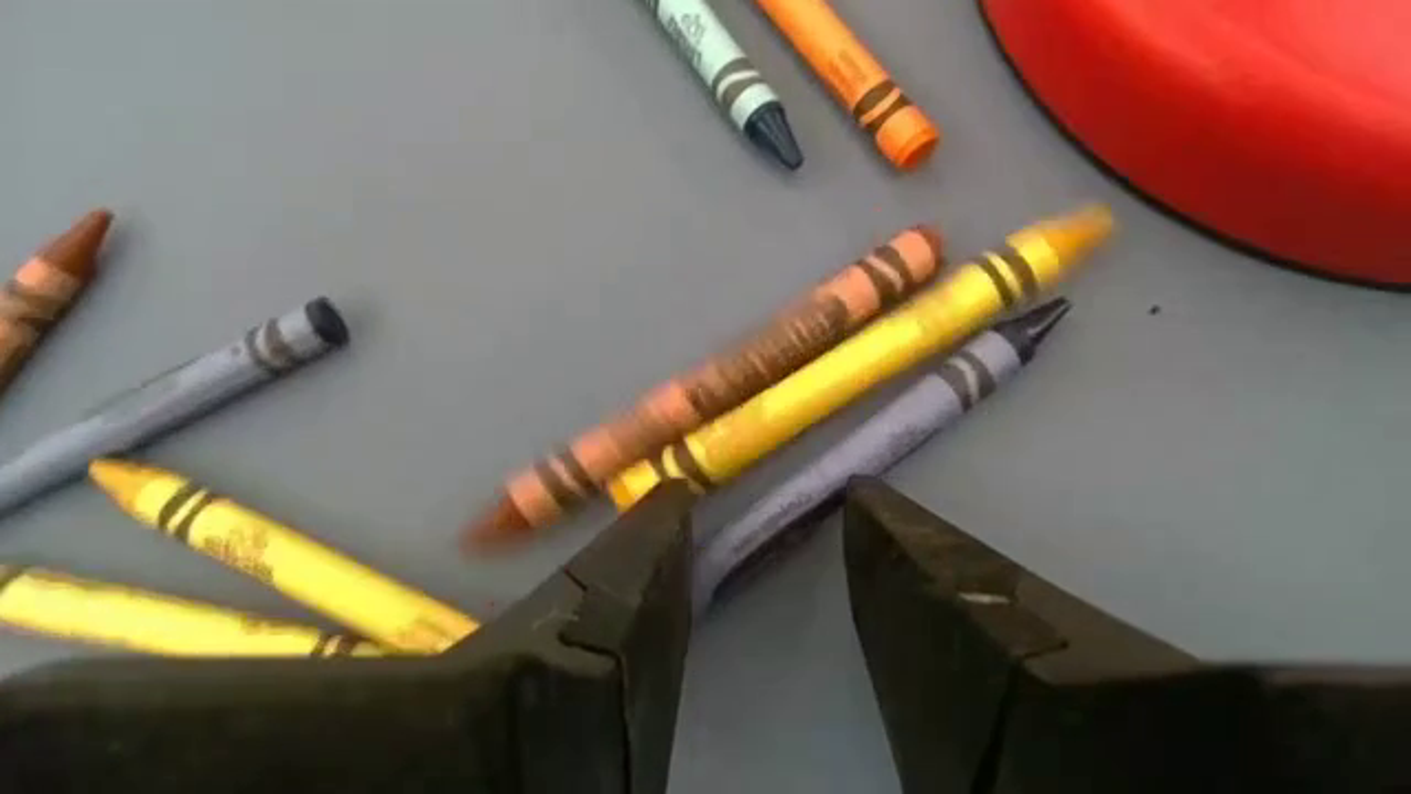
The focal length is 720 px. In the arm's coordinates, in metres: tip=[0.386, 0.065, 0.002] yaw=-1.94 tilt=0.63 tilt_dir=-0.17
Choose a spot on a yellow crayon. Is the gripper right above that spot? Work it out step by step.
Yellow crayon: pixel (860, 365)
Where the gripper would land: (776, 516)
Gap right in the image ~ 0.014 m
Gap up in the image ~ 0.023 m
Image right, in the arm's axes = (cos(yaw), sin(yaw)) = (cos(-1.94), sin(-1.94)) = (-0.361, -0.933)
Image up, in the arm's axes = (-sin(yaw), cos(yaw)) = (0.933, -0.361)
Move = gap right * image right + gap up * image up = 0.014 * (-0.361, -0.933) + 0.023 * (0.933, -0.361) = (0.016, -0.021) m
Target = tip + move = (0.386, 0.065) + (0.016, -0.021) = (0.402, 0.044) m
Length of the move = sqrt(0.016**2 + (-0.021)**2) = 0.026 m
Lined up (within 0.02 m)? 0.026 >= 0.02, so no
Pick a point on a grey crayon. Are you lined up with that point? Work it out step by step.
Grey crayon: pixel (905, 420)
Where the gripper would land: (776, 516)
Gap right in the image ~ 0.021 m
Gap up in the image ~ 0.015 m
Image right, in the arm's axes = (cos(yaw), sin(yaw)) = (cos(-1.94), sin(-1.94)) = (-0.361, -0.933)
Image up, in the arm's axes = (-sin(yaw), cos(yaw)) = (0.933, -0.361)
Move = gap right * image right + gap up * image up = 0.021 * (-0.361, -0.933) + 0.015 * (0.933, -0.361) = (0.006, -0.025) m
Target = tip + move = (0.386, 0.065) + (0.006, -0.025) = (0.392, 0.040) m
Length of the move = sqrt(0.006**2 + (-0.025)**2) = 0.026 m
Lined up (within 0.02 m)? 0.026 >= 0.02, so no
